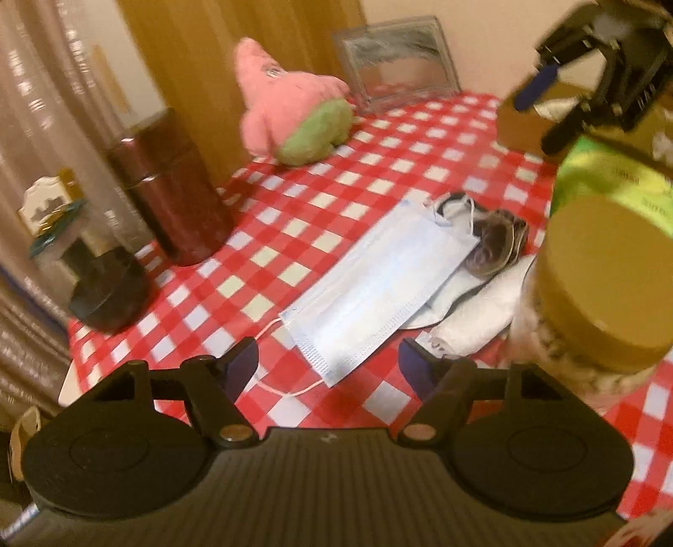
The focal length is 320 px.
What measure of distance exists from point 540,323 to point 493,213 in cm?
15.2

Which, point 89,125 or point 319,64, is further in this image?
point 89,125

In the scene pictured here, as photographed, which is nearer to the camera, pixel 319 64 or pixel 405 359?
pixel 405 359

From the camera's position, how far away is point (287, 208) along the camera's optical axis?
1.326 ft

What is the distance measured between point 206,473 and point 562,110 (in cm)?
50.1

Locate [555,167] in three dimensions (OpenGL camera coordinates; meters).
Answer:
(0.304, 0.133, -0.322)

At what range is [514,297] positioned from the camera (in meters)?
0.186

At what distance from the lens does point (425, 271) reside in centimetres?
23.9

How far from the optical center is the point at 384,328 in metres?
0.232

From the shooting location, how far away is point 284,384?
0.765ft

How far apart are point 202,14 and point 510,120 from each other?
0.501 meters

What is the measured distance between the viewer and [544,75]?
0.175 m

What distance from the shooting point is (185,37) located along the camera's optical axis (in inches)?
14.17

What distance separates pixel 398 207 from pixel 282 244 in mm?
142

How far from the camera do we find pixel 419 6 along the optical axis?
18.23 inches

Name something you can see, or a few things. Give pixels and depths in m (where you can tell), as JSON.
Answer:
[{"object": "gold-lidded jar", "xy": [597, 295]}, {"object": "red checked tablecloth", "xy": [320, 198], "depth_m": 0.399}, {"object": "dark glass jar", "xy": [84, 269]}, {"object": "white cloth", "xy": [475, 312], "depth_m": 0.195}, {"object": "light blue face mask", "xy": [379, 290], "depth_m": 0.245}, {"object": "brown canister", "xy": [177, 189], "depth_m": 0.332}]

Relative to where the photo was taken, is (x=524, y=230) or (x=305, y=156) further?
(x=305, y=156)

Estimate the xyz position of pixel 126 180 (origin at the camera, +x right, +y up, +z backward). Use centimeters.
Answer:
(-23.1, 10.0, -29.5)
